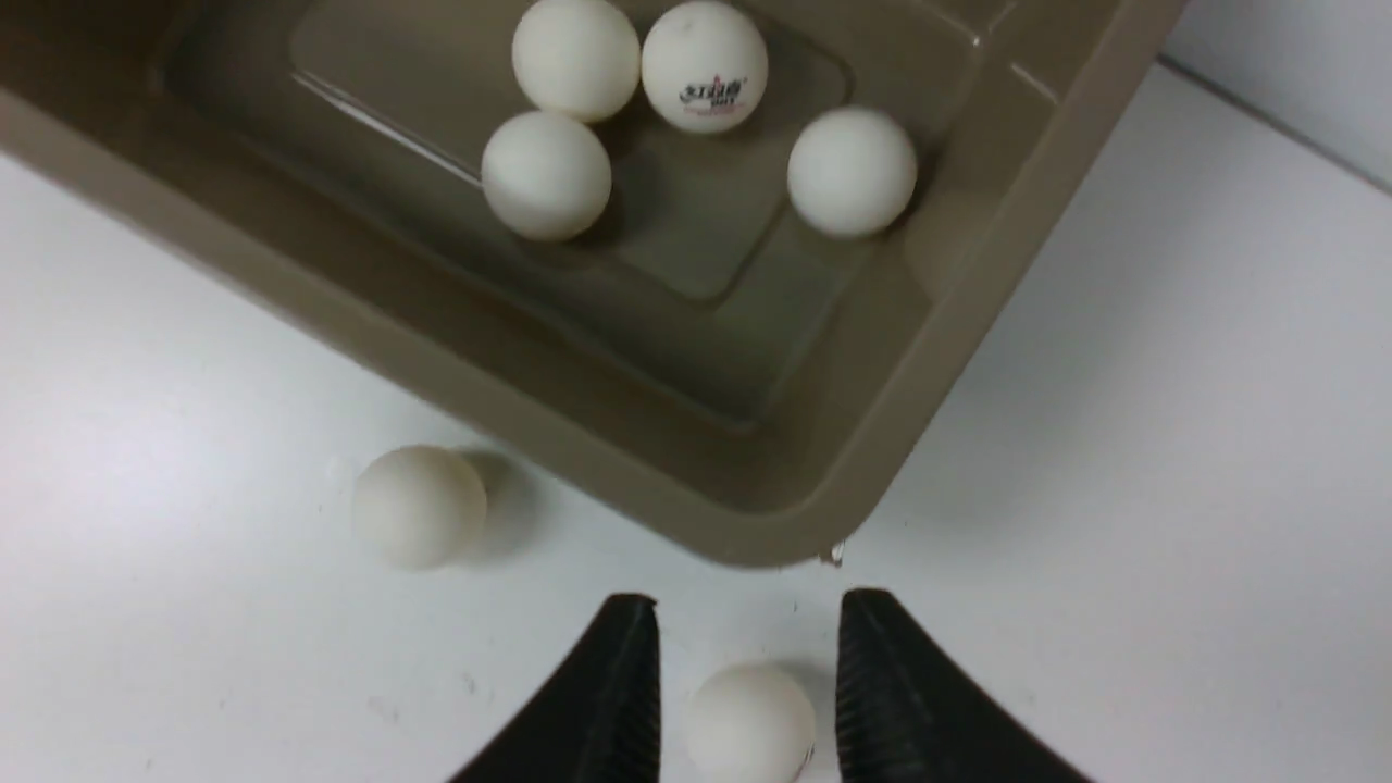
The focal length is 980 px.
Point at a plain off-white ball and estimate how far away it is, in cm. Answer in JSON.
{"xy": [418, 491], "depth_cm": 28.7}
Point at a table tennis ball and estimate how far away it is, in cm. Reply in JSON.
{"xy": [703, 47], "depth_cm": 29.0}
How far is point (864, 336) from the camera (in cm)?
28.2
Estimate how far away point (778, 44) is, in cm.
32.9
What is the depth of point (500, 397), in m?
0.234
